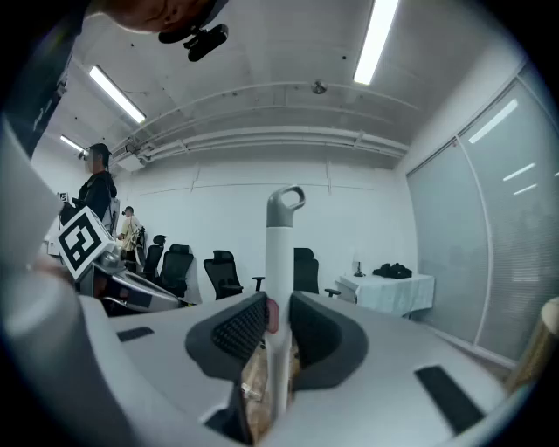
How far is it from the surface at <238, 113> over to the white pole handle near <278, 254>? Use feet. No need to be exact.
~8 feet.

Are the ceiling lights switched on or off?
The ceiling lights are switched on.

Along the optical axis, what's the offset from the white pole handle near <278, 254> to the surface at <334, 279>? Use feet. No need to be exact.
~5 feet.

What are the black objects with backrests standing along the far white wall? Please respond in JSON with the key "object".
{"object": "office chairs"}

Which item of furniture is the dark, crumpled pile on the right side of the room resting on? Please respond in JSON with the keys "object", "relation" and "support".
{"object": "dark crumpled pile", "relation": "on", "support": "table covered with a pale cloth"}

